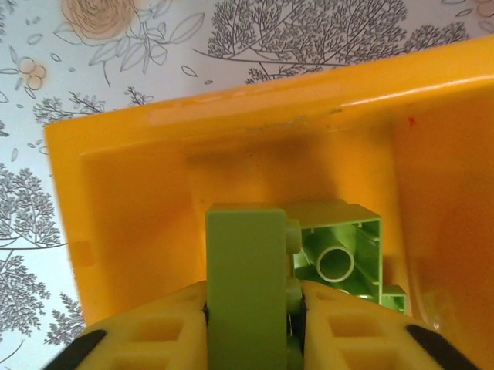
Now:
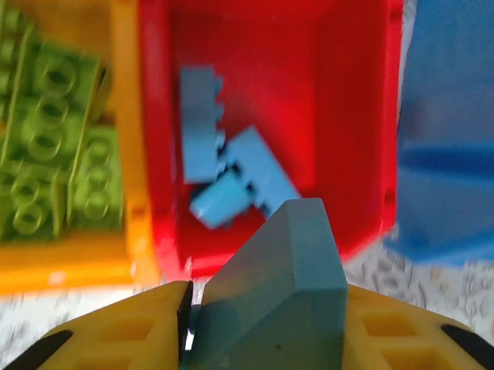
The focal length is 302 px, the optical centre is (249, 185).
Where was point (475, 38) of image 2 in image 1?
out of view
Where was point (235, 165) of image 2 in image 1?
out of view
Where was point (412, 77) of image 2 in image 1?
out of view
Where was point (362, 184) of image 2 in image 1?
out of view
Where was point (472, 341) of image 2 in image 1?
on the gripper
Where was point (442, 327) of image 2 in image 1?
on the gripper
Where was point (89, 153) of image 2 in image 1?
hidden
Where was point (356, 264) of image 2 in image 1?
out of view
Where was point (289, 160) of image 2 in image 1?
out of view
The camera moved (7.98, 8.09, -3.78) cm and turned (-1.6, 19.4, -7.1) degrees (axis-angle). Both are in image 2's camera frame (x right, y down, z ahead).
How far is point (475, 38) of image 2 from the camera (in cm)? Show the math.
Match in image 1: out of view, so can't triangulate
Estimated depth ≈ 16.9 cm
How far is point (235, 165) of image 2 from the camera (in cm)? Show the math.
Match in image 1: out of view, so can't triangulate
Estimated depth ≈ 18.4 cm
